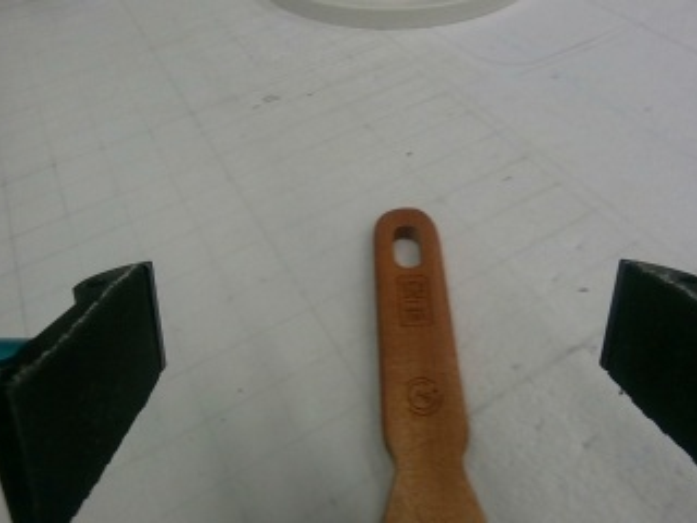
Q: how far away is the wooden spatula at (x=419, y=371) from the camera in this shot
Give it in meters. A rough figure will do. Tell me briefly.
A: The wooden spatula at (x=419, y=371) lies at roughly 0.15 m from the camera.
Q: At what distance from the camera does the spot at pixel (x=650, y=96) appear (meters)? A rough figure will do. Tell me briefly.
A: The depth of the spot at pixel (x=650, y=96) is 0.23 m.
Q: What depth does the camera see the spot at pixel (x=587, y=323) at (meters)? A rough figure will do. Tell me briefly.
A: In camera coordinates, the spot at pixel (x=587, y=323) has a depth of 0.16 m.
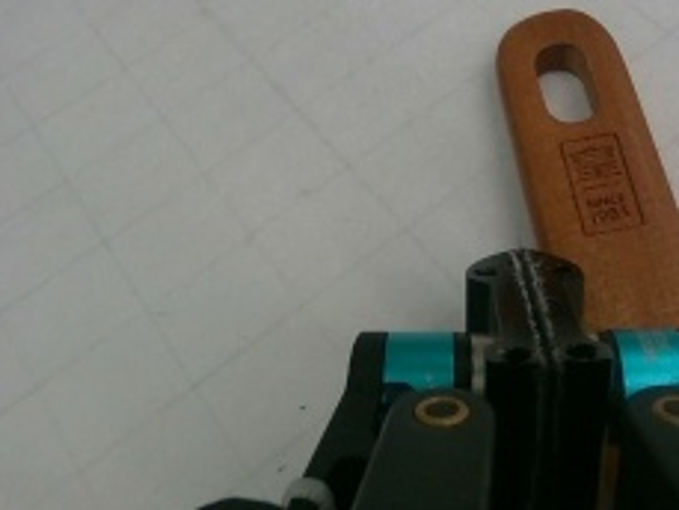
Q: how far away is the handle at (x=597, y=164) from the camera in this shot
Give it in meters. A rough figure will do. Tell me briefly.
A: The handle at (x=597, y=164) lies at roughly 0.11 m from the camera.
Q: At what distance from the camera does the spot at pixel (x=547, y=428) appear (meters)? A rough figure will do. Tell me briefly.
A: The depth of the spot at pixel (x=547, y=428) is 0.07 m.
Q: What depth does the camera see the spot at pixel (x=369, y=173) at (meters)? A rough figure will do. Tell me briefly.
A: In camera coordinates, the spot at pixel (x=369, y=173) has a depth of 0.13 m.
